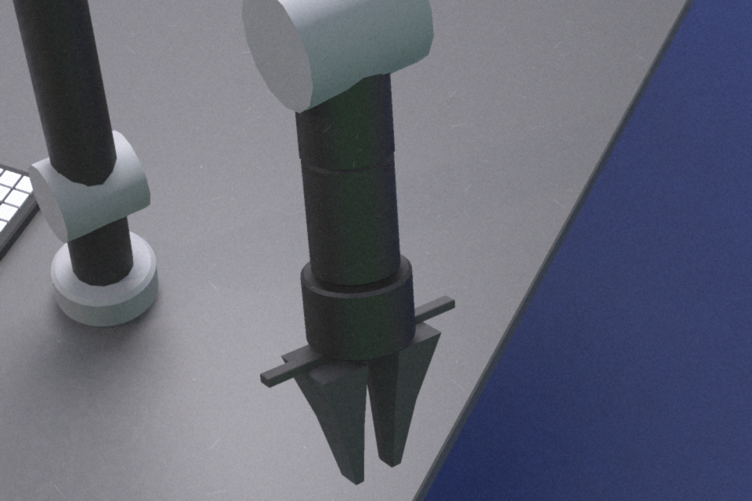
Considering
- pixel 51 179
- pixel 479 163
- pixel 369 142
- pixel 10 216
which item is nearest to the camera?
pixel 369 142

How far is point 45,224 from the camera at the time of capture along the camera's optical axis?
1.28 m

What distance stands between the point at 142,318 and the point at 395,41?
57.1cm

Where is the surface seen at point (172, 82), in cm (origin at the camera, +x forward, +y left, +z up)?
(141.9, 20.5, 16.9)

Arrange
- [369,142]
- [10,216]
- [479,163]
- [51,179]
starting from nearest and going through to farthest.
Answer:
[369,142], [51,179], [10,216], [479,163]

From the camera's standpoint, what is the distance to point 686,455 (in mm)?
2132

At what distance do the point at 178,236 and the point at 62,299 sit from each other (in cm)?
13.2

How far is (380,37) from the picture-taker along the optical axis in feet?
2.31

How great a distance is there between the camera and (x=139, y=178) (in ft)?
3.69

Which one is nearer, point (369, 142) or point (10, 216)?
point (369, 142)

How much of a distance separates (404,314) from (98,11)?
2.702ft

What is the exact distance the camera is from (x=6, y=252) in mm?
1257

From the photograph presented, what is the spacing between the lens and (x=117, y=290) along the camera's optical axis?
119.1cm

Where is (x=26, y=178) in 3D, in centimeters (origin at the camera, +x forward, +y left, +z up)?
(130.0, 32.3, 6.7)

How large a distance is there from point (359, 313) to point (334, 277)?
0.02m

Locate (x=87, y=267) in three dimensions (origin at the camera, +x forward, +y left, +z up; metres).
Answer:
(1.175, 0.241, -0.014)

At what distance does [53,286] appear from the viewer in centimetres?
120.7

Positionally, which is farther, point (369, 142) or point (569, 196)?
point (569, 196)

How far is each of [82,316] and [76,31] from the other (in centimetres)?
28.6

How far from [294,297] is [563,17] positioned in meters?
0.48

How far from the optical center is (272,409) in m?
1.16

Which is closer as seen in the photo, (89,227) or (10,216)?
(89,227)

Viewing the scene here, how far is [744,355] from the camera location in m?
2.26
